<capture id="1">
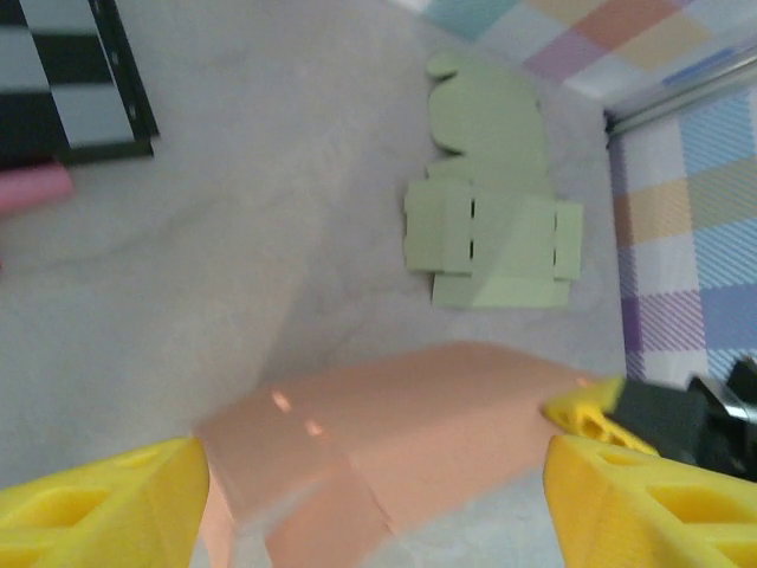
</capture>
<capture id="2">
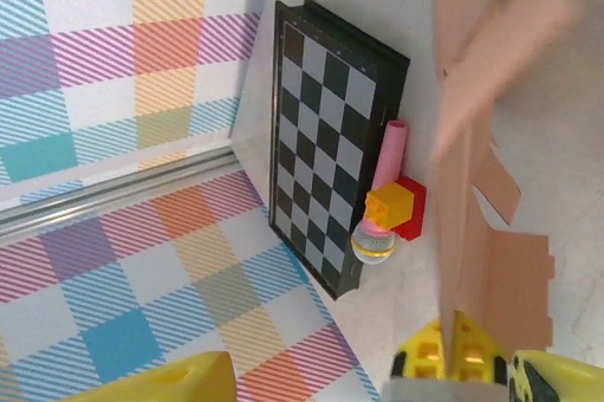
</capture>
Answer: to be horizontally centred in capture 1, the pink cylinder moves right.
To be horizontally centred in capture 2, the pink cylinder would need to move left.
